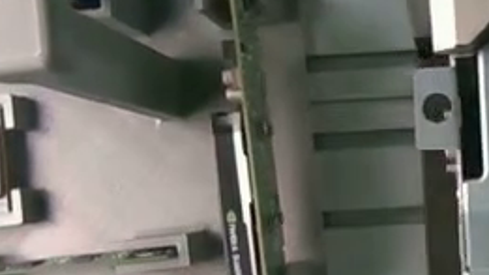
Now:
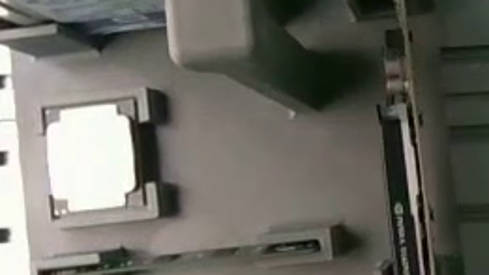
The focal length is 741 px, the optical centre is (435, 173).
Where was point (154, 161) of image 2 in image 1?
[23, 167]
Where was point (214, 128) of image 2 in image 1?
[82, 135]
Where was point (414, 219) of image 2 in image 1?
[247, 227]
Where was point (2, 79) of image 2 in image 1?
out of view
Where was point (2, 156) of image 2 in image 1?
out of view
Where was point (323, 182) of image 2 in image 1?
[188, 188]
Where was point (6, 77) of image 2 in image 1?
out of view
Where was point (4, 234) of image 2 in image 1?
out of view
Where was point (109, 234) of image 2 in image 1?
out of view
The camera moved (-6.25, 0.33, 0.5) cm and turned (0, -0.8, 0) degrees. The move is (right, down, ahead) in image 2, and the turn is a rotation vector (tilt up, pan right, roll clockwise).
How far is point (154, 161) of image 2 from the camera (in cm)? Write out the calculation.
Same point in image 1: (23, 167)
Lens distortion: small
Without the rotation = (23, 167) rotated by (0, 0.8, 0) degrees = (36, 167)
Parallax in x = 36 - 154 = -118 px
Pixels from centre = 36 - 435 = -399 px
Depth = (focal length * move right - pixels from centre * move ahead) / parallax = (741 * (-6.25) - (-399) * 0.5) / (-118) = (-4631.25 - (-199.5)) / (-118) = -4431.75 / (-118) = 37.6 cm
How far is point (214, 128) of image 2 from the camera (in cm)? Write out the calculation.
Same point in image 1: (82, 135)
Lens distortion: small
Without the rotation = (82, 135) rotated by (0, 0.8, 0) degrees = (95, 135)
Parallax in x = 95 - 214 = -119 px
Pixels from centre = 95 - 435 = -340 px
Depth = (focal length * move right - pixels from centre * move ahead) / parallax = (741 * (-6.25) - (-340) * 0.5) / (-119) = (-4631.25 - (-170)) / (-119) = -4461.25 / (-119) = 37.5 cm
